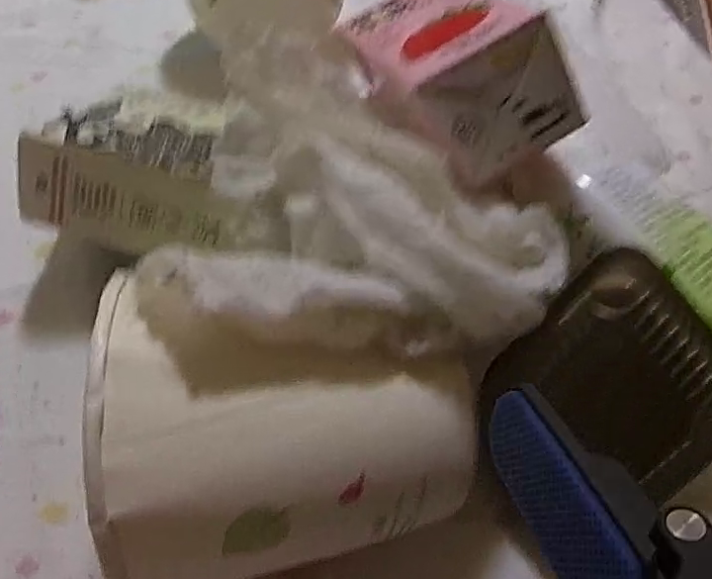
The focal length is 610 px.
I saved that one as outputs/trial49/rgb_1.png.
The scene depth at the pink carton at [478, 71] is 162 mm.
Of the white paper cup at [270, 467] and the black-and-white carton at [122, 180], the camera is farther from the black-and-white carton.
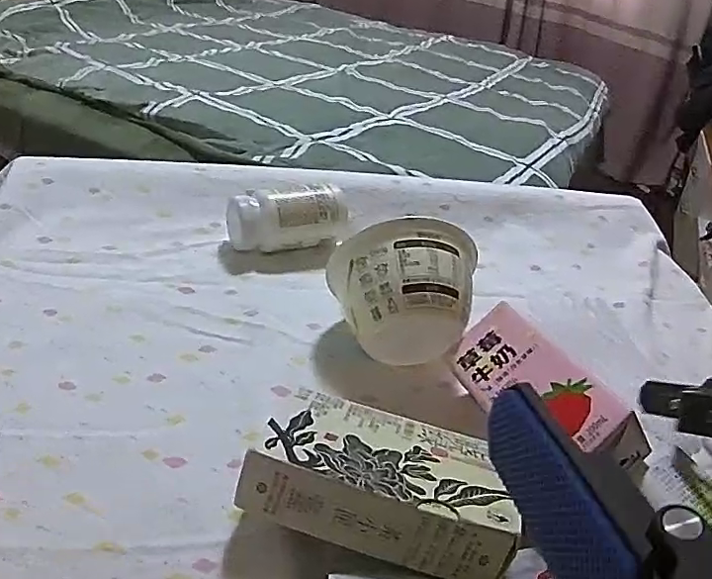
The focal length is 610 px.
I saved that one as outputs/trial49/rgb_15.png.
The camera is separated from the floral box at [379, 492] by 232 mm.
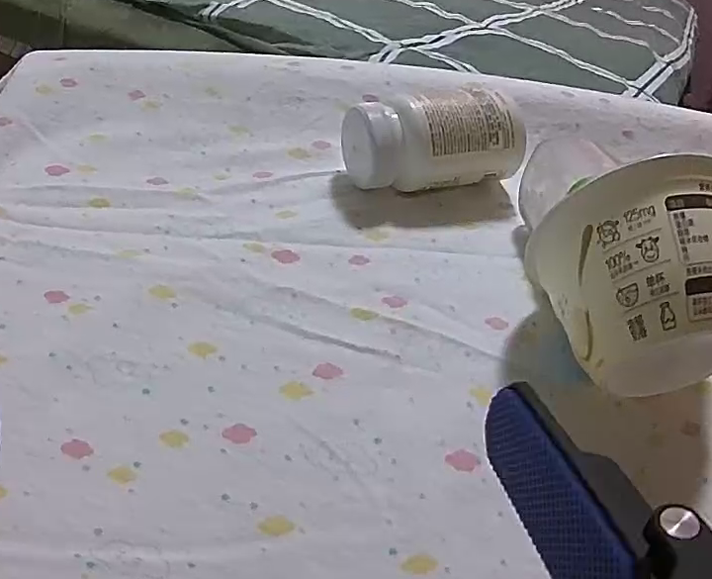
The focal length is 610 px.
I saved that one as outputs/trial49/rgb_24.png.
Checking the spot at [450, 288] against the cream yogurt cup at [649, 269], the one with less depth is the cream yogurt cup at [649, 269].
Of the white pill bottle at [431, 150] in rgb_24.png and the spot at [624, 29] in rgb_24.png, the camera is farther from the spot at [624, 29] in rgb_24.png.
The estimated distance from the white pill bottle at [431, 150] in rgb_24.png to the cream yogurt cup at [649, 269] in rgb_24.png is 123 mm.
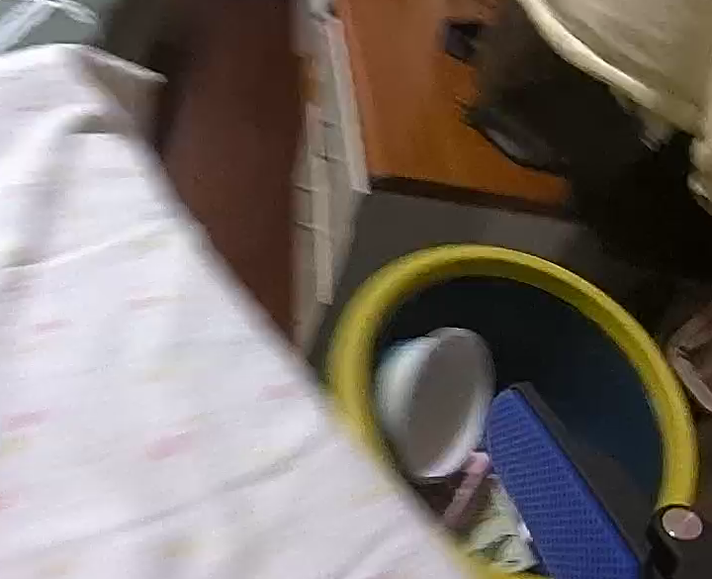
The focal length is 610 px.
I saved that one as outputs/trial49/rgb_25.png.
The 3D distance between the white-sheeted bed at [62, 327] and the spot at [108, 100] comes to 161 mm.
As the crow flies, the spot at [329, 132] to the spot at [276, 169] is 767 mm.
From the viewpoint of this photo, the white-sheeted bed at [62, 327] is 221 mm away.
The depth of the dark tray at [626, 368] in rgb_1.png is 147 mm.
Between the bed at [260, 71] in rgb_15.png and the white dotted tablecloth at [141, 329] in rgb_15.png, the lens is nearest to the white dotted tablecloth.
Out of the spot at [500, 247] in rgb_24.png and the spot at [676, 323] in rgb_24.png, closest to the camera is the spot at [676, 323] in rgb_24.png.
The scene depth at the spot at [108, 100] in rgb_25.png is 318 mm.
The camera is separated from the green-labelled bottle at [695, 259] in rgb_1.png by 169 mm.
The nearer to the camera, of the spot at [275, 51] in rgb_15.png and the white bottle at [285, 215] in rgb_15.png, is the white bottle at [285, 215] in rgb_15.png.
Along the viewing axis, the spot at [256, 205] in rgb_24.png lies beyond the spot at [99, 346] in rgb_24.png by 71 mm.
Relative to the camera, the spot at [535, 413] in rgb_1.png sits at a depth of 107 mm.
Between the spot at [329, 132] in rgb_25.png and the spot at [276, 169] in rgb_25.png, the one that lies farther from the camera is the spot at [276, 169] in rgb_25.png.
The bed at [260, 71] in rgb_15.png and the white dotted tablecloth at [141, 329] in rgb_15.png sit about 1355 mm from each other.
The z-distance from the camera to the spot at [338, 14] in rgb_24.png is 1042 mm.
